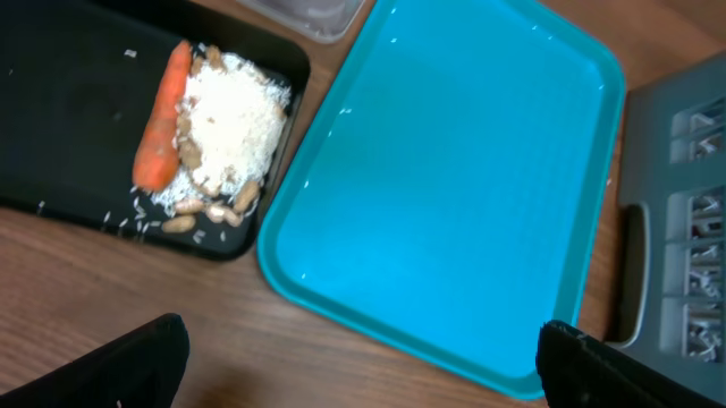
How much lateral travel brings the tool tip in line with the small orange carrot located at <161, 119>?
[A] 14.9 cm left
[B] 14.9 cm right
[A]
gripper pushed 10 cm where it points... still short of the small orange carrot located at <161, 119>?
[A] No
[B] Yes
[B]
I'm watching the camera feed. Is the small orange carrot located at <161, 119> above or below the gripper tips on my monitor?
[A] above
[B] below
[A]
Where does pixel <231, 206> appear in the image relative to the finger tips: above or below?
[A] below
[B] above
[B]
